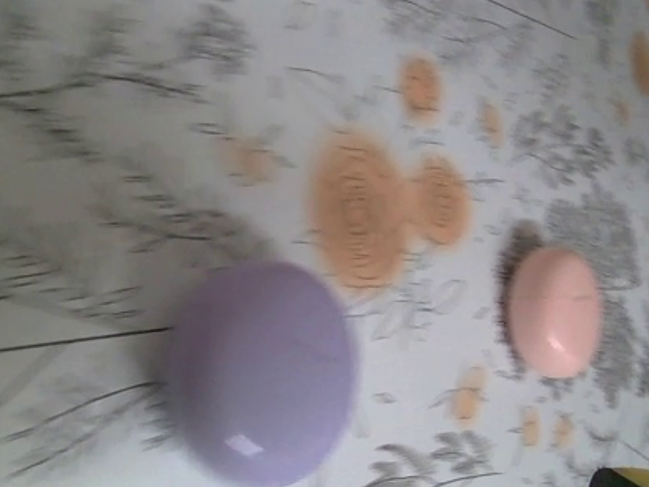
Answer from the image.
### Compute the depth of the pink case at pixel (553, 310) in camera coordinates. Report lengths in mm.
225 millimetres.

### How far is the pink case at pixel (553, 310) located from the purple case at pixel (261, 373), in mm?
141 millimetres.

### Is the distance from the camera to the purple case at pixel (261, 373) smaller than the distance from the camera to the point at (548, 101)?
Yes.

